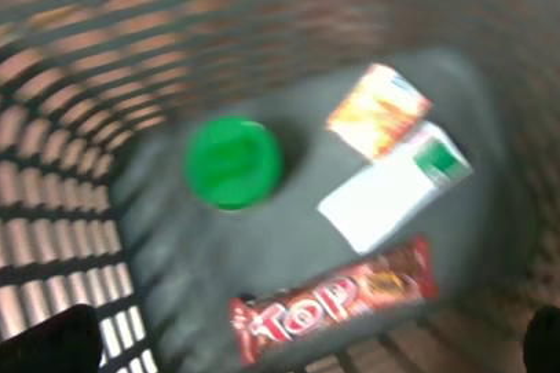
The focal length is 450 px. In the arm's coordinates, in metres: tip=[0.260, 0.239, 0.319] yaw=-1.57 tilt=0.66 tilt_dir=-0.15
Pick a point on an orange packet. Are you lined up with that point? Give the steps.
Orange packet: pixel (384, 106)
Going straight down, the gripper lands at: (268, 274)
Offset right in the picture: about 0.095 m
Offset up in the picture: about 0.144 m
Picture right, in the arm's axes = (cos(yaw), sin(yaw)) = (cos(-1.57), sin(-1.57)) = (0.001, -1.000)
Picture up, in the arm's axes = (-sin(yaw), cos(yaw)) = (1.000, 0.001)
Move = offset right * picture right + offset up * picture up = 0.095 * (0.001, -1.000) + 0.144 * (1.000, 0.001) = (0.144, -0.095) m
New position = tip + move = (0.260, 0.239) + (0.144, -0.095) = (0.404, 0.144) m
Length of the move = sqrt(0.144^2 + (-0.095)^2) = 0.173 m
Lined up (within 0.02 m)? 0.173 >= 0.02, so no
